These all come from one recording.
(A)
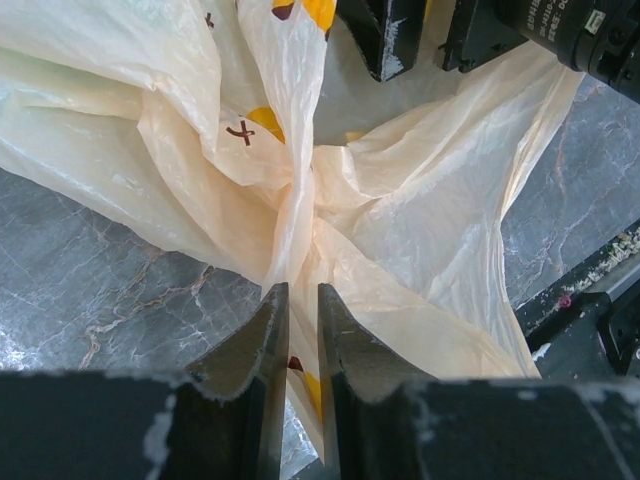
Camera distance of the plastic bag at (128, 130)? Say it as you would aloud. One hundred eighty-eight millimetres.
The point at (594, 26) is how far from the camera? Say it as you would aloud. One hundred forty-seven millimetres.
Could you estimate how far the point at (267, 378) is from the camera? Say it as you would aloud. Seventy-seven millimetres.
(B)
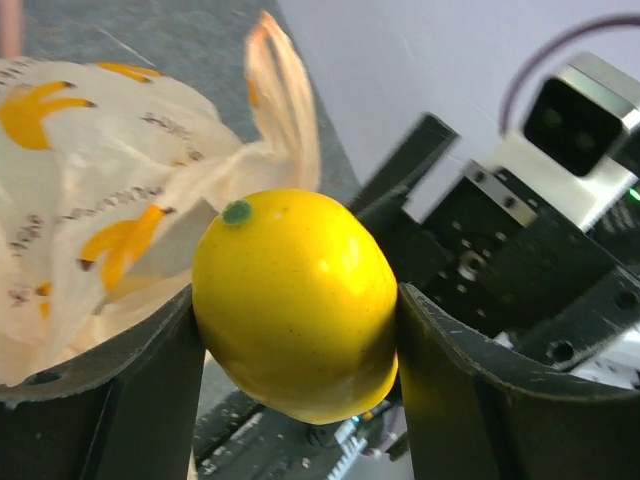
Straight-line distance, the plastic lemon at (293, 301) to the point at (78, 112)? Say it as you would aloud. Two hundred twenty-nine millimetres.
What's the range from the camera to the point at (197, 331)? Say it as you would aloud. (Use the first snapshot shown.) Two hundred four millimetres.
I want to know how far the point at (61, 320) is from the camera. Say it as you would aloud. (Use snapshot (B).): Two hundred twenty-seven millimetres.
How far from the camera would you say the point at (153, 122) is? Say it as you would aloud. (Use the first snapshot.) One hundred seventy-five millimetres.
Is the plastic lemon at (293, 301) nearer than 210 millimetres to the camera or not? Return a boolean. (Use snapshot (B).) True
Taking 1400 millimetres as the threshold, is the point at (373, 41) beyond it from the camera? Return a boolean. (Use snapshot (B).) False
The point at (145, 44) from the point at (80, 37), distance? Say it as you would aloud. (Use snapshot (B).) Seventy-nine millimetres.
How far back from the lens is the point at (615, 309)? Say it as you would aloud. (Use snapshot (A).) Three hundred thirty-seven millimetres.
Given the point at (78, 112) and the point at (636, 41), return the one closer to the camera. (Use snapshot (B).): The point at (78, 112).
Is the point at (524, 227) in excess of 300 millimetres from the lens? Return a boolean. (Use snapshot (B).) False
